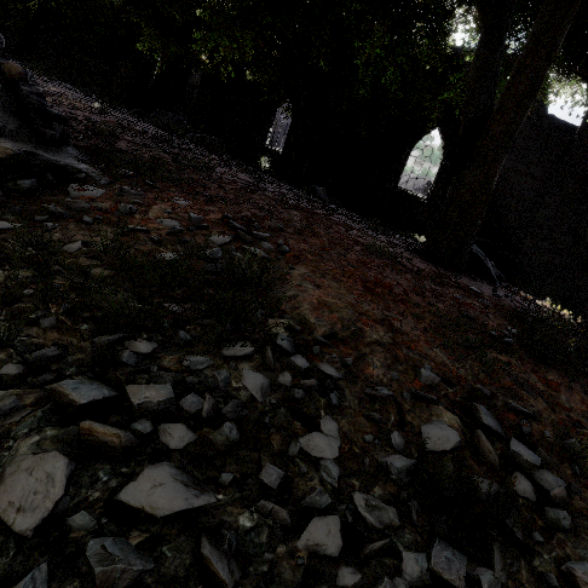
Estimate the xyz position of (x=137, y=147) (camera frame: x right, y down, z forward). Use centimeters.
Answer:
(-184, -175, 489)

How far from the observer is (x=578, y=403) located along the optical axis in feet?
7.56

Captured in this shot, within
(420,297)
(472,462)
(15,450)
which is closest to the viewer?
(15,450)

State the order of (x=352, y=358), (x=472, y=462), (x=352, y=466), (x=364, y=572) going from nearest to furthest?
(x=364, y=572), (x=352, y=466), (x=472, y=462), (x=352, y=358)

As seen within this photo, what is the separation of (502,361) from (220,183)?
3.53 meters

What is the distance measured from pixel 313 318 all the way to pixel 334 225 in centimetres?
237

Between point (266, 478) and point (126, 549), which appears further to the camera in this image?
point (266, 478)

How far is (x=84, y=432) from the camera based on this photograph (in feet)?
4.38

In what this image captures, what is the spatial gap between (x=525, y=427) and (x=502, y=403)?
203mm

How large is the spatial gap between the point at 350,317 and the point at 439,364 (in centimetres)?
64

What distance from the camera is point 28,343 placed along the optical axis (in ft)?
5.61

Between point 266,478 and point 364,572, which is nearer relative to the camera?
point 364,572

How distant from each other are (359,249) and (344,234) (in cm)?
36

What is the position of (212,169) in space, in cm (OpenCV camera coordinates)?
(-97, -152, 492)

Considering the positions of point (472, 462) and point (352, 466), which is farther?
point (472, 462)

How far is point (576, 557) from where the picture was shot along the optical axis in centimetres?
137

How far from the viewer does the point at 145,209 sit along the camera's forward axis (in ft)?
10.8

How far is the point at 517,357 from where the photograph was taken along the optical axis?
264 cm

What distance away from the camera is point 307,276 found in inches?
111

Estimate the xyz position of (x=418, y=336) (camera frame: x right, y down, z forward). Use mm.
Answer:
(846, 291, 2532)

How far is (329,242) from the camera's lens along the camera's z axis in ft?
12.0

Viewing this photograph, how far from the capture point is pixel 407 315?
2.77 m

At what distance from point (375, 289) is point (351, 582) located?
206 cm
